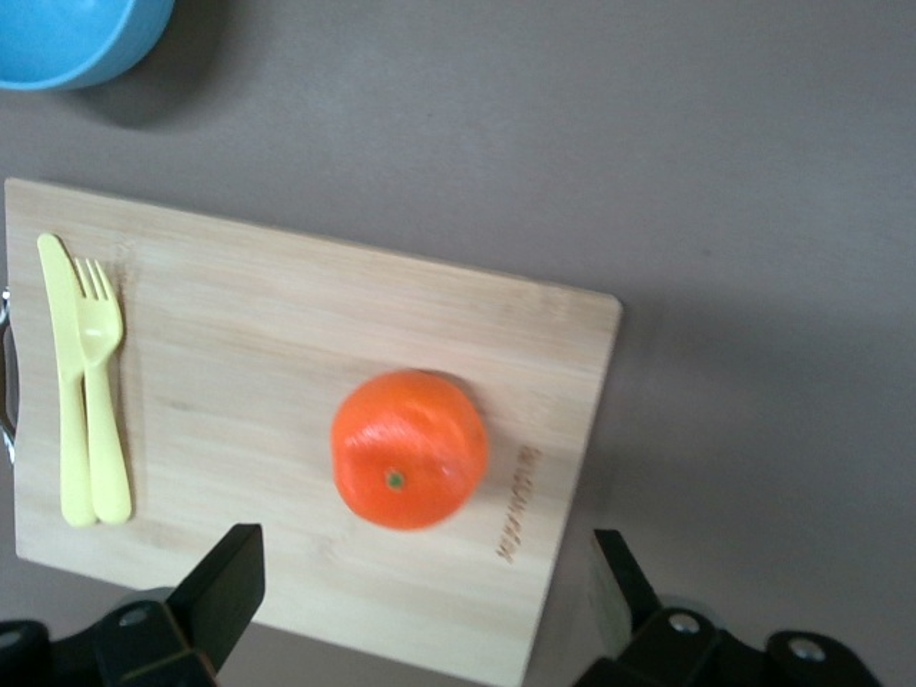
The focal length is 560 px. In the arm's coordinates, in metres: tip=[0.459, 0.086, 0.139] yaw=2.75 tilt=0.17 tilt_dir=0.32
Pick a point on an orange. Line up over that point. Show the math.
Orange: at (408, 435)
Spot straight below the gripper: (462, 454)
Gap right in the image ≈ -0.022 m
Gap up in the image ≈ 0.009 m
Image right, in the arm's axes = (cos(yaw), sin(yaw)) = (cos(2.75), sin(2.75)) = (-0.924, 0.382)
Image up, in the arm's axes = (-sin(yaw), cos(yaw)) = (-0.382, -0.924)
Move = gap right × image right + gap up × image up = -0.022 × (-0.924, 0.382) + 0.009 × (-0.382, -0.924) = (0.017, -0.017) m
New position = tip + move = (0.459, 0.086) + (0.017, -0.017) = (0.476, 0.069) m
Length of the move = √(0.017² + (-0.017)²) = 0.024 m
Lined up to begin with (within 0.02 m)? 0.024 ≥ 0.02, so no
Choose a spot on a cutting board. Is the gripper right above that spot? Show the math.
Cutting board: at (255, 325)
Spot straight below the gripper: (462, 454)
Gap right in the image ≈ -0.116 m
Gap up in the image ≈ 0.050 m
Image right, in the arm's axes = (cos(yaw), sin(yaw)) = (cos(2.75), sin(2.75)) = (-0.924, 0.382)
Image up, in the arm's axes = (-sin(yaw), cos(yaw)) = (-0.382, -0.924)
Move = gap right × image right + gap up × image up = -0.116 × (-0.924, 0.382) + 0.050 × (-0.382, -0.924) = (0.088, -0.091) m
New position = tip + move = (0.459, 0.086) + (0.088, -0.091) = (0.547, -0.005) m
Length of the move = √(0.088² + (-0.091)²) = 0.127 m
Lined up (within 0.02 m)? 0.127 ≥ 0.02, so no
